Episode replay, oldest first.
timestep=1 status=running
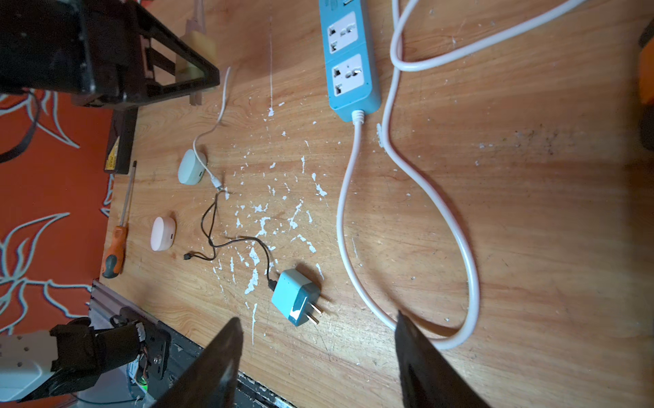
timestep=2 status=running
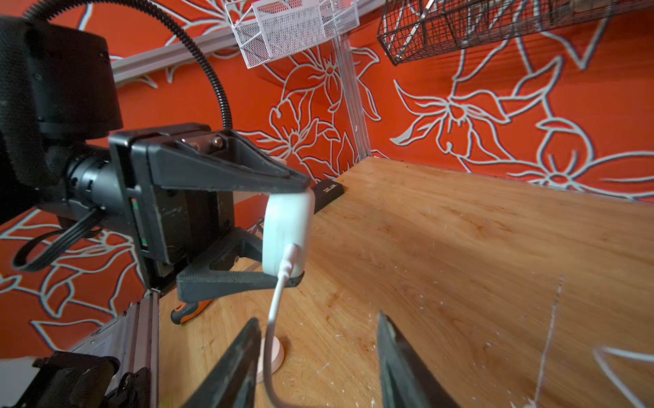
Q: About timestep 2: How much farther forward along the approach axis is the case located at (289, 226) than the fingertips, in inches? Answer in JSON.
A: {"answer_in": 1.8}
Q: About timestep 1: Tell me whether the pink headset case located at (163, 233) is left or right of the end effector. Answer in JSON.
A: {"answer": "left"}
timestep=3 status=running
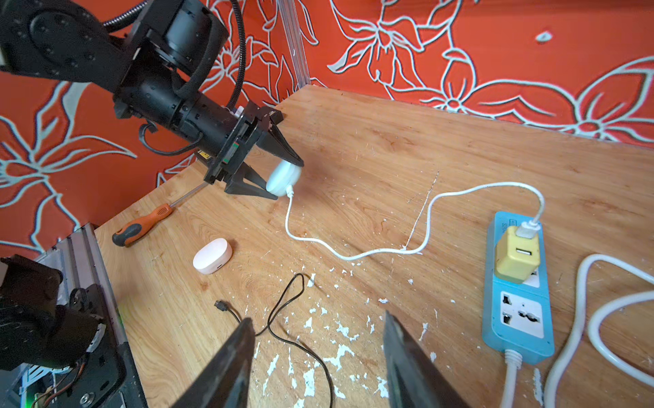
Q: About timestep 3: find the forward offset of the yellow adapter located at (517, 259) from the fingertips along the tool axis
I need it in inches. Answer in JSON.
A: {"answer_in": 4.6}
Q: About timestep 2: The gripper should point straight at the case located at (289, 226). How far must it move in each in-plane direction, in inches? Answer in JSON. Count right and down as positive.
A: {"right_in": -0.7, "down_in": -0.7}
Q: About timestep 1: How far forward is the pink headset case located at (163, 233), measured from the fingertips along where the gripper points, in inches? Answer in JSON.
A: {"answer_in": 11.2}
